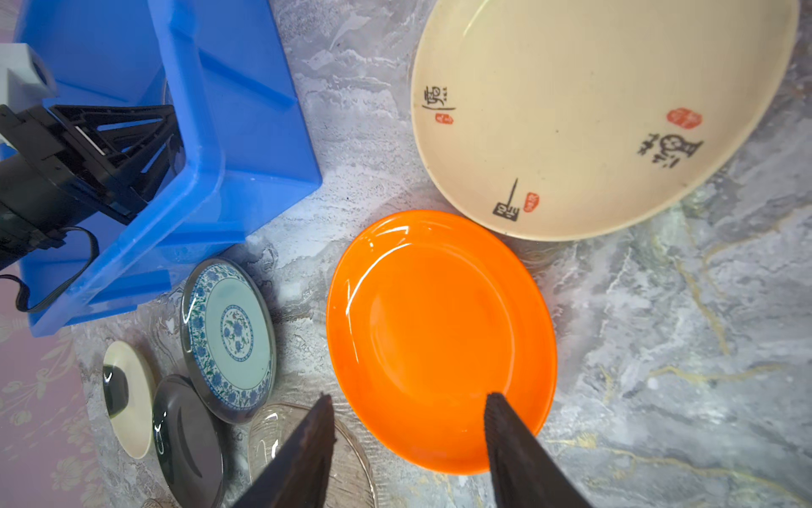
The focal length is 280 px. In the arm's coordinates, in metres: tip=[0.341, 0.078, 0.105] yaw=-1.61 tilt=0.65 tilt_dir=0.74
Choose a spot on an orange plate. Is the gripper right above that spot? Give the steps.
Orange plate: pixel (441, 334)
Going straight down, the gripper lands at: (476, 335)
Offset right in the image ≈ -0.023 m
Offset up in the image ≈ -0.003 m
Image right, in the arm's axes = (cos(yaw), sin(yaw)) = (cos(-1.61), sin(-1.61)) = (-0.039, -0.999)
Image up, in the arm's axes = (-sin(yaw), cos(yaw)) = (0.999, -0.039)
Move = offset right × image right + offset up × image up = -0.023 × (-0.039, -0.999) + (-0.003) × (0.999, -0.039) = (-0.002, 0.023) m
Target = tip + move = (0.341, 0.078) + (-0.002, 0.023) = (0.339, 0.101) m
Distance to move = √((-0.002)² + 0.023²) = 0.023 m
Lined up (within 0.02 m)? 0.023 ≥ 0.02, so no
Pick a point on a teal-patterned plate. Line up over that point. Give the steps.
Teal-patterned plate: pixel (226, 330)
Going straight down, the gripper lands at: (476, 335)
Offset right in the image ≈ -0.261 m
Offset up in the image ≈ -0.034 m
Image right, in the arm's axes = (cos(yaw), sin(yaw)) = (cos(-1.61), sin(-1.61)) = (-0.039, -0.999)
Image up, in the arm's axes = (-sin(yaw), cos(yaw)) = (0.999, -0.039)
Move = offset right × image right + offset up × image up = -0.261 × (-0.039, -0.999) + (-0.034) × (0.999, -0.039) = (-0.024, 0.262) m
Target = tip + move = (0.341, 0.078) + (-0.024, 0.262) = (0.317, 0.340) m
Distance to move = √((-0.024)² + 0.262²) = 0.263 m
Already lined up (within 0.02 m)? 0.263 ≥ 0.02, so no
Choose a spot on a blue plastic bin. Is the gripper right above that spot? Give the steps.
Blue plastic bin: pixel (116, 48)
Going straight down, the gripper lands at: (476, 335)
Offset right in the image ≈ -0.355 m
Offset up in the image ≈ 0.235 m
Image right, in the arm's axes = (cos(yaw), sin(yaw)) = (cos(-1.61), sin(-1.61)) = (-0.039, -0.999)
Image up, in the arm's axes = (-sin(yaw), cos(yaw)) = (0.999, -0.039)
Move = offset right × image right + offset up × image up = -0.355 × (-0.039, -0.999) + 0.235 × (0.999, -0.039) = (0.249, 0.345) m
Target = tip + move = (0.341, 0.078) + (0.249, 0.345) = (0.590, 0.423) m
Distance to move = √(0.249² + 0.345²) = 0.425 m
Lined up (within 0.02 m)? 0.425 ≥ 0.02, so no
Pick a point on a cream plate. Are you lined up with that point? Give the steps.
Cream plate: pixel (585, 106)
Going straight down, the gripper lands at: (476, 335)
Offset right in the image ≈ 0.054 m
Offset up in the image ≈ 0.118 m
Image right, in the arm's axes = (cos(yaw), sin(yaw)) = (cos(-1.61), sin(-1.61)) = (-0.039, -0.999)
Image up, in the arm's axes = (-sin(yaw), cos(yaw)) = (0.999, -0.039)
Move = offset right × image right + offset up × image up = 0.054 × (-0.039, -0.999) + 0.118 × (0.999, -0.039) = (0.116, -0.059) m
Target = tip + move = (0.341, 0.078) + (0.116, -0.059) = (0.457, 0.019) m
Distance to move = √(0.116² + (-0.059)²) = 0.130 m
Lined up (within 0.02 m)? 0.130 ≥ 0.02, so no
